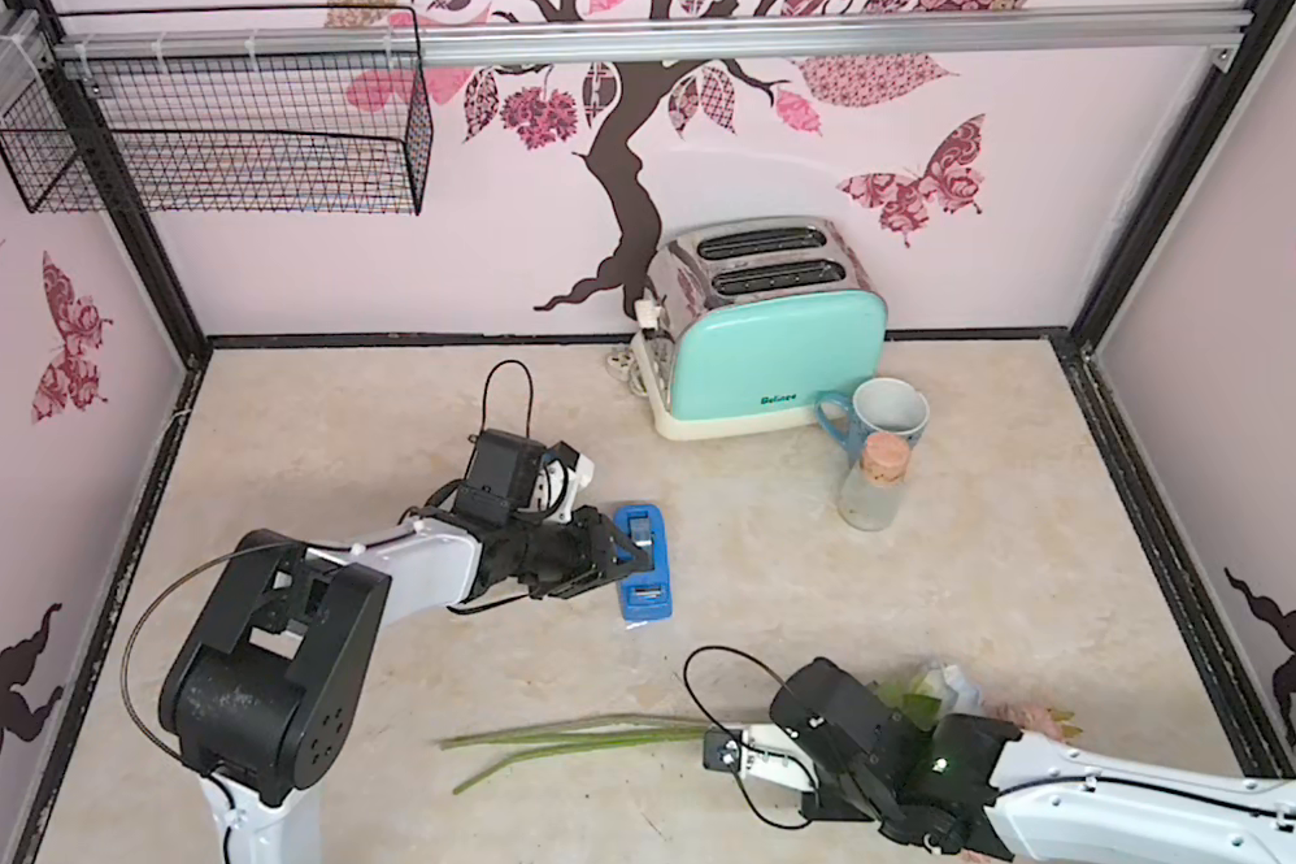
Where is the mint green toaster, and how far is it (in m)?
(744, 322), 1.004 m
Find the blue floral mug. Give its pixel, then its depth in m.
(894, 404), 1.058 m
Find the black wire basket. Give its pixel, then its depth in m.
(186, 116), 0.963 m
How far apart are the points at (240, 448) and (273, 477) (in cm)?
6.6
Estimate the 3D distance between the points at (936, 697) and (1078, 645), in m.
0.223
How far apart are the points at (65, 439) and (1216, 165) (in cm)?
128.2
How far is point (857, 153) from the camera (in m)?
1.092
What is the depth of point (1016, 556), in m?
1.028
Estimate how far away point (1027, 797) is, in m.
0.564
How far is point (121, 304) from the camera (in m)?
1.119
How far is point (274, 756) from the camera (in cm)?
51.1
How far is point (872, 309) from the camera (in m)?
1.039
